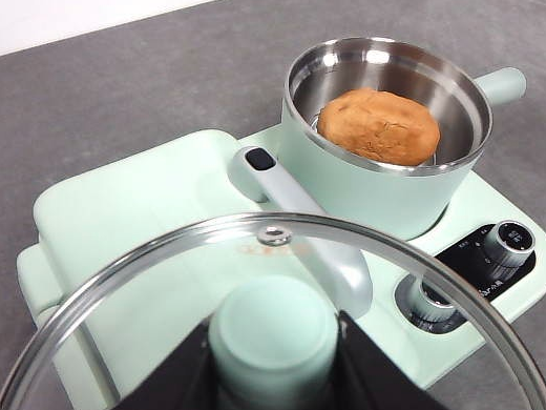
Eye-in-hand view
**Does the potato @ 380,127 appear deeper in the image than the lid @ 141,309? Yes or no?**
yes

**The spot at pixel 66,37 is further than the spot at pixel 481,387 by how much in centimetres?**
25.0

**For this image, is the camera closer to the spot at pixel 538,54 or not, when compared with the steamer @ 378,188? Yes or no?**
no

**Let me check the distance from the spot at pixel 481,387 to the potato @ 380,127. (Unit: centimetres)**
21.5

